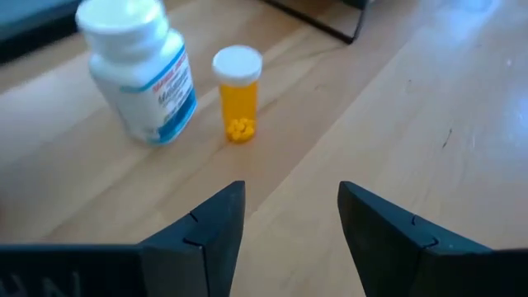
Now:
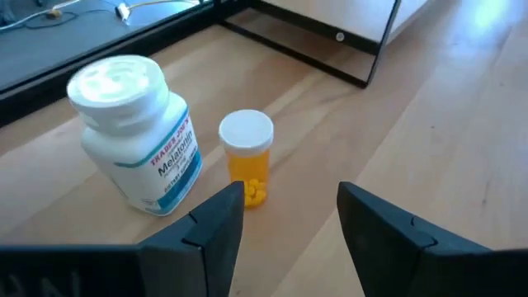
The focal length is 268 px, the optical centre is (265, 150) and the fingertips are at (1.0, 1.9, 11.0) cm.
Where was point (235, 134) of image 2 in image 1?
[227, 64]
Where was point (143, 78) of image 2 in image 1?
[144, 11]
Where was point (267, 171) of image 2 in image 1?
[255, 109]
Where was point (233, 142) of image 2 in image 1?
[225, 71]
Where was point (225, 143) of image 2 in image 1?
[219, 72]
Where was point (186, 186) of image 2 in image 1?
[183, 121]
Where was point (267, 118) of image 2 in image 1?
[256, 53]
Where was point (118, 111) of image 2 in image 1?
[124, 38]
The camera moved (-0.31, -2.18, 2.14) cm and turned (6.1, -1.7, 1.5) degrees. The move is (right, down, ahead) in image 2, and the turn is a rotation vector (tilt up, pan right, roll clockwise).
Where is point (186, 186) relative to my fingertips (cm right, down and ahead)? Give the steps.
In image 1: (183, 121)
Lens distortion: small
Without the rotation = (183, 121) rotated by (-6.1, 1.7, -1.5) degrees = (192, 152)
Disparity in y = 152 - 186 = -34 px
Pixels from centre = 152 - 150 = 2 px
Depth = (focal length · move down - pixels from centre · move ahead) / disparity = (268 · (-2.18) - 2 · 2.14) / (-34) = (-584.24 - 4.28) / (-34) = -588.52 / (-34) = 17.3 cm
Right of the camera = (x - centre x) · depth / focal length = (186 - 265) · 17.3 / 268 = -5.1 cm
Down from the camera = (y - centre y) · depth / focal length = (186 - 150) · 17.3 / 268 = 2.3 cm
Offset = (right, down, depth) - fingertips = (-5.1, 2.3, 17.3) - (1.0, 1.9, 11.0) = (-6.1, 0.4, 6.3) cm
Would closing now pinch that exact spot? no
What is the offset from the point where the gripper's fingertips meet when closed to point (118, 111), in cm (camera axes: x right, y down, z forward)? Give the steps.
In image 1: (124, 38)
Lens distortion: small
Without the rotation = (124, 38) rotated by (-6.1, 1.7, -1.5) degrees = (137, 75)
Disparity in y = 75 - 111 = -36 px
Pixels from centre = 75 - 150 = -75 px
Depth = (focal length · move down - pixels from centre · move ahead) / disparity = (268 · (-2.18) - (-75) · 2.14) / (-36) = (-584.24 - (-160.5)) / (-36) = -423.74 / (-36) = 11.8 cm
Right of the camera = (x - centre x) · depth / focal length = (118 - 265) · 11.8 / 268 = -6.5 cm
Down from the camera = (y - centre y) · depth / focal length = (111 - 150) · 11.8 / 268 = -1.7 cm
Offset = (right, down, depth) - fingertips = (-6.5, -1.7, 11.8) - (1.0, 1.9, 11.0) = (-7.5, -3.6, 0.8) cm
Would closing now pinch that exact spot? no
